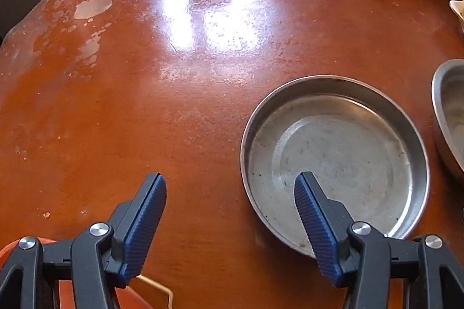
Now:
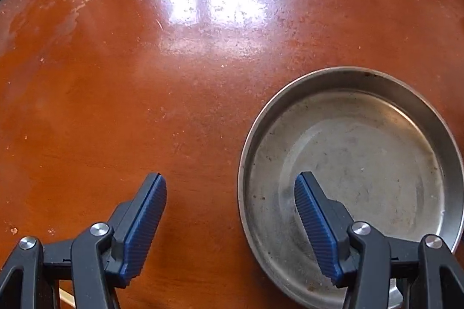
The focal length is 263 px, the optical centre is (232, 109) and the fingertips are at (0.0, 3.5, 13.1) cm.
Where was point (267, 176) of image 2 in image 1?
[262, 158]
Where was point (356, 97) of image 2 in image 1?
[331, 99]
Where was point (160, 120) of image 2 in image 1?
[178, 120]
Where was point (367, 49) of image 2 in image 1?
[342, 62]
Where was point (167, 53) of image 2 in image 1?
[180, 70]
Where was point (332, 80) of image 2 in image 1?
[310, 87]
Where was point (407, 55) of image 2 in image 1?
[378, 65]
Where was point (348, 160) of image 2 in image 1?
[325, 146]
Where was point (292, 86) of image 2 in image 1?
[277, 92]
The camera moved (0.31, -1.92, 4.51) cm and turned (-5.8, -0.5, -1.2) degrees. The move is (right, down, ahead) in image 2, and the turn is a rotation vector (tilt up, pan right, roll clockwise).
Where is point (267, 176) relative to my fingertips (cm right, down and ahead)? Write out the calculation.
Same point in image 1: (262, 158)
Lens distortion: small
Corrected for the turn = (262, 158) rotated by (5.8, 0.5, 1.2) degrees = (263, 132)
Shift in y = 132 - 176 = -44 px
Pixels from centre = 132 - 109 = 23 px
Depth = (focal length × move down - pixels from centre × move ahead) / shift = (263 × (-1.92) - 23 × 4.51) / (-44) = (-504.96 - 103.73) / (-44) = -608.69 / (-44) = 13.8 cm
Right of the camera = (x - centre x) × depth / focal length = (267 - 232) × 13.8 / 263 = 1.8 cm
Down from the camera = (y - centre y) × depth / focal length = (176 - 109) × 13.8 / 263 = 3.5 cm
Offset = (right, down, depth) - fingertips = (1.8, 3.5, 13.8) - (0.0, 3.5, 13.1) = (1.8, 0.0, 0.7) cm
Between the fingers? maybe
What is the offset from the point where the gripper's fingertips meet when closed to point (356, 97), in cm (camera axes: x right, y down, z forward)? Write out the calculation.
Same point in image 1: (331, 99)
Lens distortion: large, but it mostly cancels out here
Corrected for the turn = (331, 99) rotated by (5.8, 0.5, 1.2) degrees = (335, 74)
Shift in y = 74 - 97 = -23 px
Pixels from centre = 74 - 109 = -35 px
Depth = (focal length × move down - pixels from centre × move ahead) / shift = (263 × (-1.92) - (-35) × 4.51) / (-23) = (-504.96 - (-157.85)) / (-23) = -347.11 / (-23) = 15.1 cm
Right of the camera ≈ 7.7 cm
Down from the camera ≈ -0.8 cm
Offset = (right, down, depth) - fingertips = (7.7, -0.8, 15.1) - (0.0, 3.5, 13.1) = (7.7, -4.3, 2.0) cm
Between the fingers? no
